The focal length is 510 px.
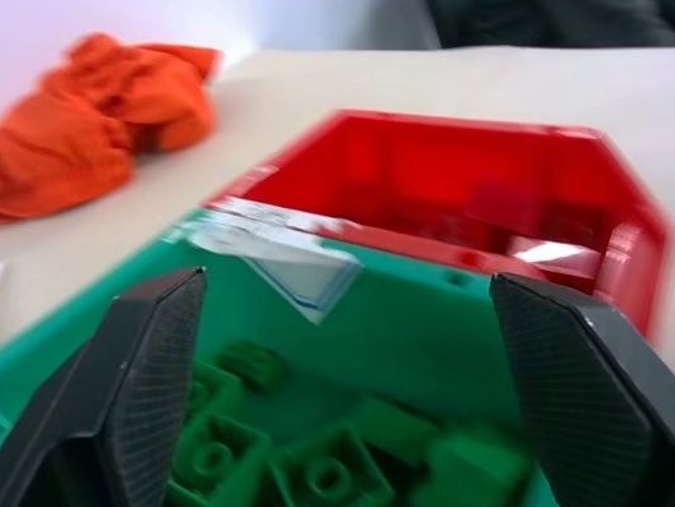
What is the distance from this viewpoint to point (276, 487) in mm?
177

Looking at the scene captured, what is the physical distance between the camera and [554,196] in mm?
260

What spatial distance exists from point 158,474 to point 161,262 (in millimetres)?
139

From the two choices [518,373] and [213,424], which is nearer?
[518,373]

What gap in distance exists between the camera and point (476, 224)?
26.7 centimetres

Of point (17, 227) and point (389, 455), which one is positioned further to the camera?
point (17, 227)

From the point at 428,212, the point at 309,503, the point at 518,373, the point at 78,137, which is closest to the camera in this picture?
the point at 518,373

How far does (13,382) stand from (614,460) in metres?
0.176

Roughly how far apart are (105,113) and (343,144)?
26.6 centimetres

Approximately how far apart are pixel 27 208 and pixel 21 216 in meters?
0.010

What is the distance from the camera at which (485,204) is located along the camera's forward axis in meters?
0.278

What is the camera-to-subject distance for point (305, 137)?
280 mm

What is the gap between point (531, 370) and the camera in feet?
0.282

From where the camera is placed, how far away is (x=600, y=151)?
23.8 centimetres

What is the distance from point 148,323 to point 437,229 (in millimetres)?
221

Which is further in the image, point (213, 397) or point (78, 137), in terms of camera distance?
point (78, 137)

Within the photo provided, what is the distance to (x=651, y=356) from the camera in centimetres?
6.8

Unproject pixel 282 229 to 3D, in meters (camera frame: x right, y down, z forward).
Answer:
(-0.023, -0.010, 0.212)

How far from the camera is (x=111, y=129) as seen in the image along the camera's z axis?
44.5 centimetres

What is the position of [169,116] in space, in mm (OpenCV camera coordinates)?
(-160, -130, 470)

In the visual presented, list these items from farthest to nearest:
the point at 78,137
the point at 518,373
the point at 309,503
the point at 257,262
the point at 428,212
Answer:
1. the point at 78,137
2. the point at 428,212
3. the point at 257,262
4. the point at 309,503
5. the point at 518,373

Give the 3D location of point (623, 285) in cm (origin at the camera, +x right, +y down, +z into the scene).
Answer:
(10.8, 1.2, 19.3)
